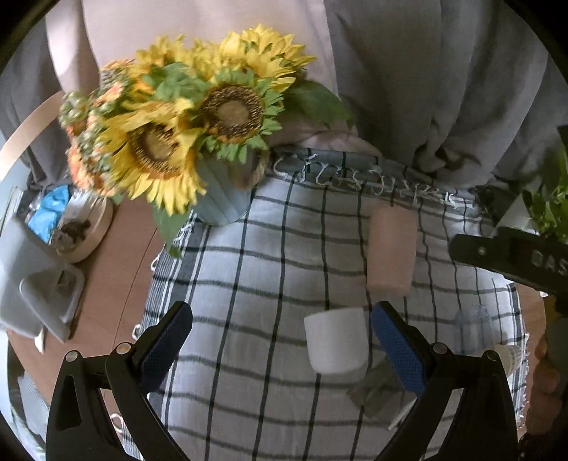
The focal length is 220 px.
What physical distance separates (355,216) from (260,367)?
0.263 metres

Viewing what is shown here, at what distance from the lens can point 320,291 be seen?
0.277 m

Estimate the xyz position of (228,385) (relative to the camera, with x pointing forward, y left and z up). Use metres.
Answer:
(0.211, 0.062, -0.171)

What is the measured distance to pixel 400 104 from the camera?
239mm

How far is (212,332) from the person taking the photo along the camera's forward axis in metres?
0.246

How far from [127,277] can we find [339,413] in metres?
0.363

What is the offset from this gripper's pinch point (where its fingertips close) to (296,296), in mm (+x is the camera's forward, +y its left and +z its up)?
(143, -20, -37)

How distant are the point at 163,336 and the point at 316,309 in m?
0.216

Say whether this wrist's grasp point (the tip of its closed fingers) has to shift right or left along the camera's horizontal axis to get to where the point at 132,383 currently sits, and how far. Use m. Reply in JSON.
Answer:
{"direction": "left", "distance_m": 0.046}

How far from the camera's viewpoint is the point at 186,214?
167mm

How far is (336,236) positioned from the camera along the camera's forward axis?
0.320 meters

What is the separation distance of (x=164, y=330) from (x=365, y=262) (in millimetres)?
278

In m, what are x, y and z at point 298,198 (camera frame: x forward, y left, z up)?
(0.360, -0.028, 0.072)

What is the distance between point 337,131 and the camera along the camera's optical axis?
0.354 metres

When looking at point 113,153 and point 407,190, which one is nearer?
point 113,153

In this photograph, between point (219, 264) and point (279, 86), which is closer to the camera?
point (279, 86)

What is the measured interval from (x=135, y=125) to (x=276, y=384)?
0.277 m

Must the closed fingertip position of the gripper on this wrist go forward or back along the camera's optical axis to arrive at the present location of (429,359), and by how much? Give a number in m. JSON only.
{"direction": "back", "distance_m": 0.073}

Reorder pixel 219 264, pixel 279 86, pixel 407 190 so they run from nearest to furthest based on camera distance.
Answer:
pixel 279 86
pixel 219 264
pixel 407 190

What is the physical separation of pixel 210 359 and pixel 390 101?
1.438 feet

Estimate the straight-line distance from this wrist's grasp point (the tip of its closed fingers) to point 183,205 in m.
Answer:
0.104

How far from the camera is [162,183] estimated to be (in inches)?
6.16

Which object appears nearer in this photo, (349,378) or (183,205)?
(183,205)

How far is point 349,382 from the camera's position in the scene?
213mm

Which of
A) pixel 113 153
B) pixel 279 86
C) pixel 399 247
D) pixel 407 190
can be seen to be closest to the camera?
pixel 113 153

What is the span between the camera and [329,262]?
0.978 feet

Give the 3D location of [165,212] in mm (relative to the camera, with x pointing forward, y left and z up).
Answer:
(171, 101, 25)
